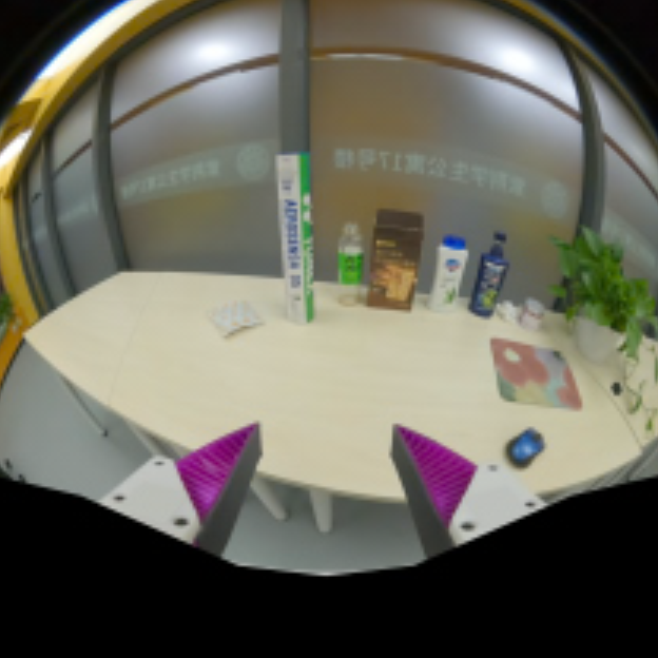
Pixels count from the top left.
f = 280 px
What depth would a depth sensor at the camera report for the spot at pixel (453, 279)? Measure in centimetres.
Answer: 63.9
Do you think the spot at pixel (349, 235) or the spot at pixel (514, 495) is closer to the camera?
Answer: spot at pixel (514, 495)
How much distance separates the camera from the spot at pixel (422, 105)? Measure in centimetres.
Answer: 53.9
I need to know: is the spot at pixel (251, 251) nearer the camera than the spot at pixel (238, 169) is? True or false?
Answer: False.
What's the depth to the spot at pixel (438, 181)? Measure in centimetres.
Answer: 67.2
what's the real distance the spot at pixel (514, 495) to the spot at pixel (251, 251)
Measure in centimetres.
Answer: 98.3
